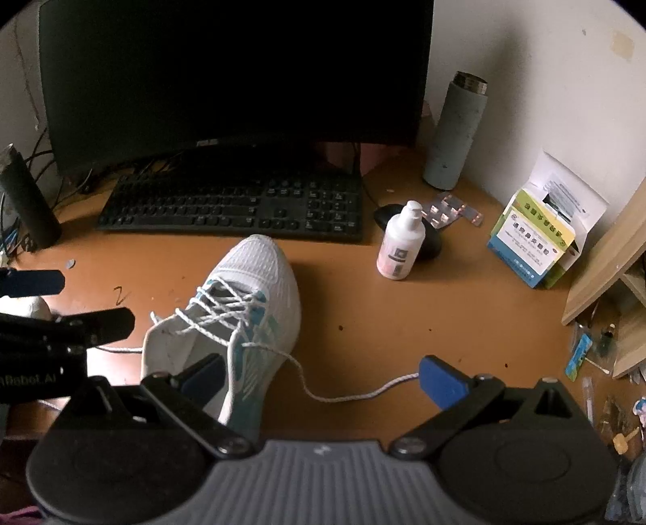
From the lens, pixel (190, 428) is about 6.1cm away.
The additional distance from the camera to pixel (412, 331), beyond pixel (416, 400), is 4.6cm.
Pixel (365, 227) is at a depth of 42.2cm.
